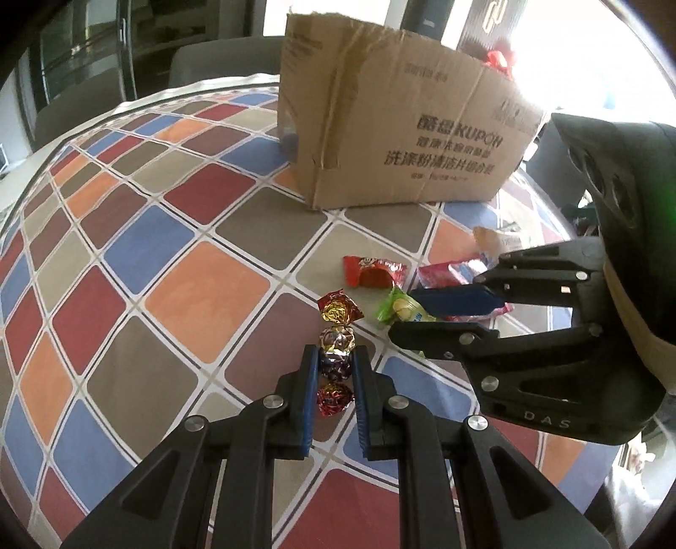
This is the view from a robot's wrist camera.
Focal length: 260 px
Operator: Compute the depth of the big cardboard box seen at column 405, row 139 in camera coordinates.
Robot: roughly 16.0 centimeters
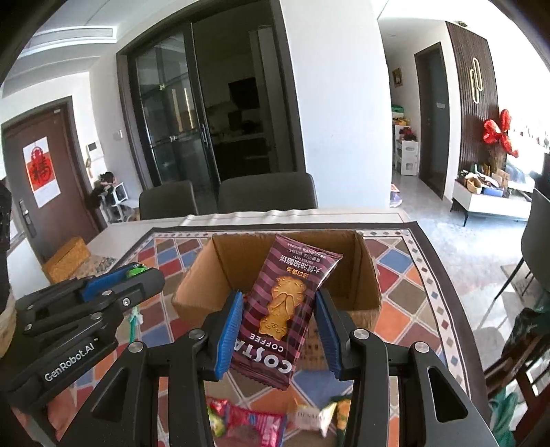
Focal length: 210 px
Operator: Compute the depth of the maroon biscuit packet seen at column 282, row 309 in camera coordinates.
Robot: roughly 11.0 centimeters
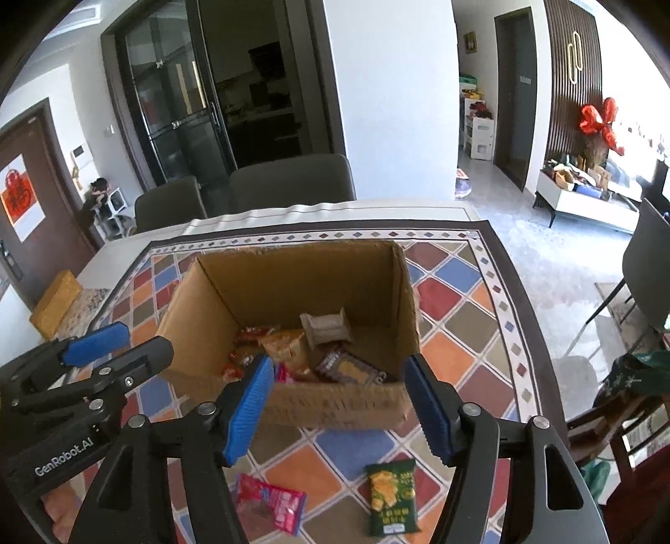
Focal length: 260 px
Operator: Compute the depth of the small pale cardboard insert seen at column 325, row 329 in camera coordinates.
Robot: roughly 31.6 centimeters
